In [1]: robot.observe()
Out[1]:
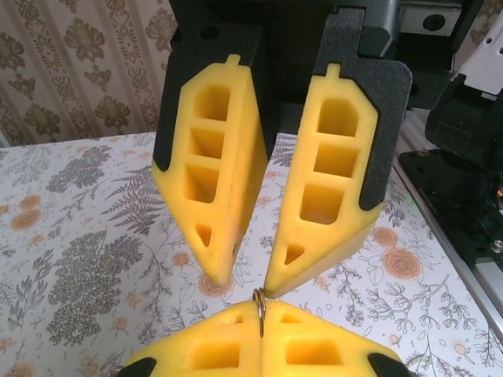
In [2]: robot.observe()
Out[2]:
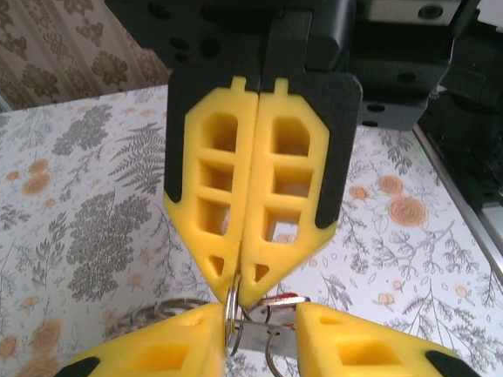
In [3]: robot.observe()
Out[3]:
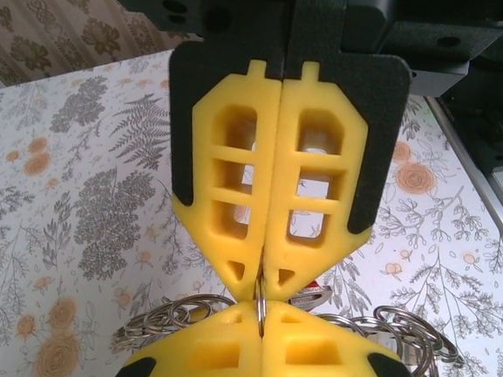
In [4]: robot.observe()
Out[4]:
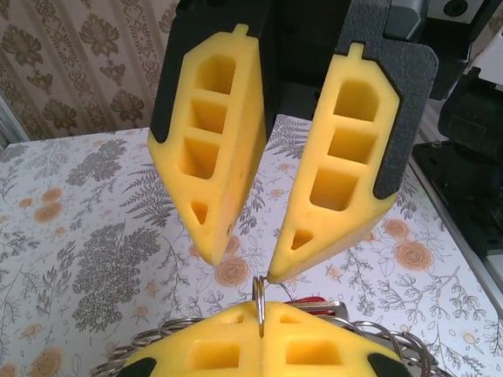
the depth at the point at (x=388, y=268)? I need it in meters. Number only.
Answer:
0.364
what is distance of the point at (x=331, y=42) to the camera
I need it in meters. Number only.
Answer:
0.111
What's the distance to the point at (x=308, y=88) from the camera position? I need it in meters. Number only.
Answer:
0.134
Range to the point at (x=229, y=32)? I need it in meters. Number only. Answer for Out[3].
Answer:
0.075
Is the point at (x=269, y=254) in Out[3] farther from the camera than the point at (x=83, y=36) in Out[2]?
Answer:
No.
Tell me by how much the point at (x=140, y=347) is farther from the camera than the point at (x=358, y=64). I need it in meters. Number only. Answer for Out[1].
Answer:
0.229
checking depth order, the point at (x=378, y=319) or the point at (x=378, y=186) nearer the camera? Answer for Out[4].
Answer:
point at (x=378, y=186)
